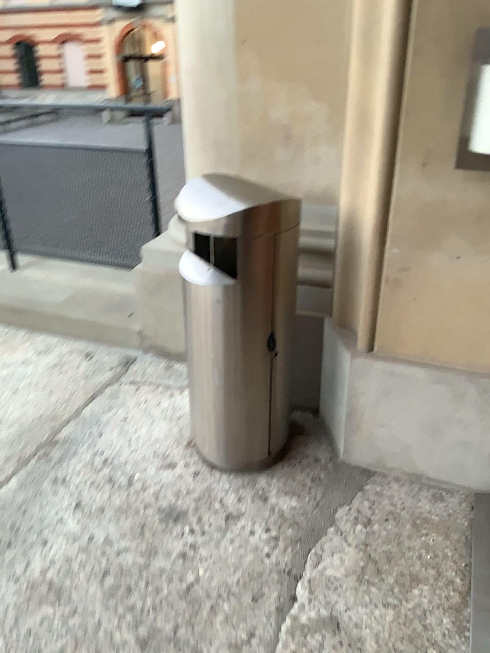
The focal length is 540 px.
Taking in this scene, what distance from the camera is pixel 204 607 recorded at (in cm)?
157

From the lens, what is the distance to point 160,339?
276cm

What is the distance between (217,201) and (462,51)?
761mm

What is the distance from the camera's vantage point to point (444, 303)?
1.70m

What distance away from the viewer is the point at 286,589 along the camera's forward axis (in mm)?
1610

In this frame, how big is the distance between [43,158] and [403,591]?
2808mm

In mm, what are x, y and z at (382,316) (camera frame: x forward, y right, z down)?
(1805, 463, -10)

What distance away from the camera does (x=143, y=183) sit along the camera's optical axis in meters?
2.90

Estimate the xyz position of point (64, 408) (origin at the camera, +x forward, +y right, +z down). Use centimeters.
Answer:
(241, -80, 39)

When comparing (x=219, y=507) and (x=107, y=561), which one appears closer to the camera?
(x=107, y=561)

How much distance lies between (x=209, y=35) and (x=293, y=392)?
1490mm

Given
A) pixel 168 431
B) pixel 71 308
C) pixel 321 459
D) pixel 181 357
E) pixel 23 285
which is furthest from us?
pixel 23 285

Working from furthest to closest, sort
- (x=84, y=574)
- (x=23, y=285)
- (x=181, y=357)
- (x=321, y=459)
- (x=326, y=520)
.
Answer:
(x=23, y=285) → (x=181, y=357) → (x=321, y=459) → (x=326, y=520) → (x=84, y=574)

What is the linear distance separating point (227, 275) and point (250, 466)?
2.50 ft

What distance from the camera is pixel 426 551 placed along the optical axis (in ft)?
5.64

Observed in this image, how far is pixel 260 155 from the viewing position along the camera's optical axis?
2.10 m

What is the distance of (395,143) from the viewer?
155 cm

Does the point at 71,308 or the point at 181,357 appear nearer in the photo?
the point at 181,357

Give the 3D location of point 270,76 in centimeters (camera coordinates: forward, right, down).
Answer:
(195, 10, -87)

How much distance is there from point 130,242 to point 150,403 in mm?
1081

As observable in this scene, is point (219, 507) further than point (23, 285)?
No

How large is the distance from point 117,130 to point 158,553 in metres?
2.11

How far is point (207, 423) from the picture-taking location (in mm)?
1993
